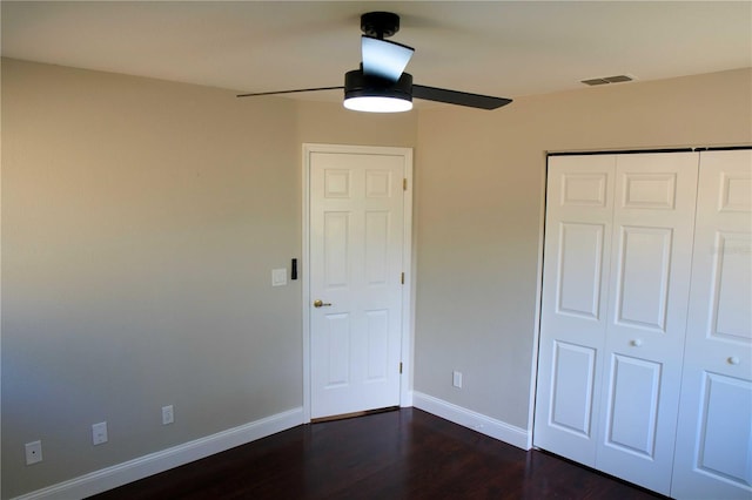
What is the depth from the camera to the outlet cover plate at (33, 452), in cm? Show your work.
Edges: (33, 441), (33, 464)
Real span parallel to the image plane ≈ 12.3 cm
Span in pixels = 464 − 441 = 23 px
Focal length ≈ 490 px
Distance from the camera = focal length × real span / span in pixels = 490 × 12.3 / 23 = 262.0 cm
